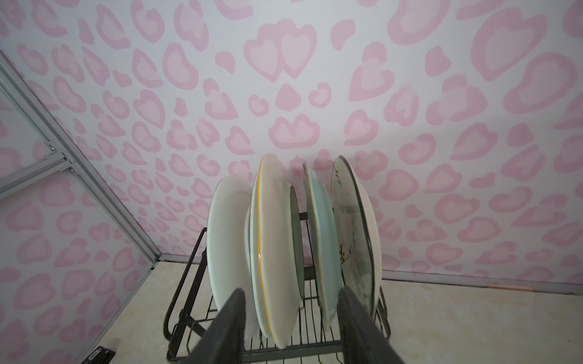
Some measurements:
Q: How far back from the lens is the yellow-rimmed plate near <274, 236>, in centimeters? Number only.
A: 18.1
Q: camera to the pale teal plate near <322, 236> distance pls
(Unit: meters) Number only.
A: 0.184
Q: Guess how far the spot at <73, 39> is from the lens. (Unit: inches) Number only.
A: 15.2
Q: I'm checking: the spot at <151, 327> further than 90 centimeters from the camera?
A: nope
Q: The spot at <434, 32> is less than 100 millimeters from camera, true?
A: nope
